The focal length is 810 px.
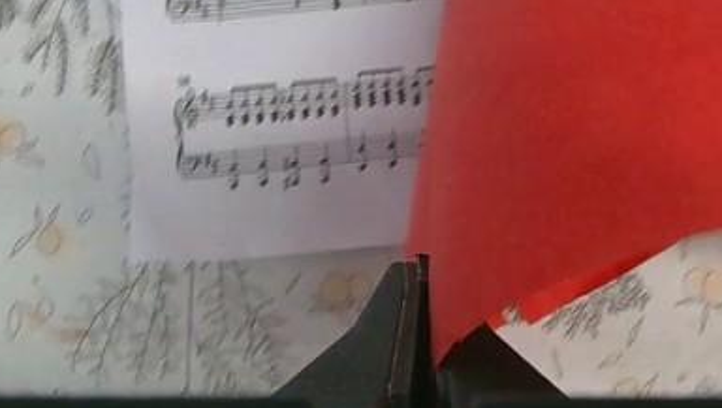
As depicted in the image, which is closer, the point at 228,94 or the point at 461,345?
the point at 461,345

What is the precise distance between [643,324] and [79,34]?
0.688ft

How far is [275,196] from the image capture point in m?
0.269

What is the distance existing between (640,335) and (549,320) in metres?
0.029

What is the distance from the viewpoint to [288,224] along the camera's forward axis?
0.268 meters

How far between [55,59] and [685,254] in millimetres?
218

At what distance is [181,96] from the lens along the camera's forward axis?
274 millimetres

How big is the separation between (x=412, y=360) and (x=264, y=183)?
178mm

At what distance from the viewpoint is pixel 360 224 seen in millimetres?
264

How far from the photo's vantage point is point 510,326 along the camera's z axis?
25.7cm

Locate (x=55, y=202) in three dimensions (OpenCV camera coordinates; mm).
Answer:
(-101, -1, 279)

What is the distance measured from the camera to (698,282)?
0.248m

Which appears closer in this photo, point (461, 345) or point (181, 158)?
point (461, 345)

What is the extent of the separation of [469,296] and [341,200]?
0.150 meters

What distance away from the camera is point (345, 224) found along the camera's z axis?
10.43 inches

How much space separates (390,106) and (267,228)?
0.185ft

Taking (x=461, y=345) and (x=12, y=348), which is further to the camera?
(x=12, y=348)

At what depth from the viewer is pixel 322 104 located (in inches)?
10.53

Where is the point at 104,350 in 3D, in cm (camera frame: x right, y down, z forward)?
(-8.3, 4.8, 27.5)

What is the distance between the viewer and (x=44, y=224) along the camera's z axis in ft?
0.918

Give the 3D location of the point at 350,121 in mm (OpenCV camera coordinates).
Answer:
(-3, -27, 266)
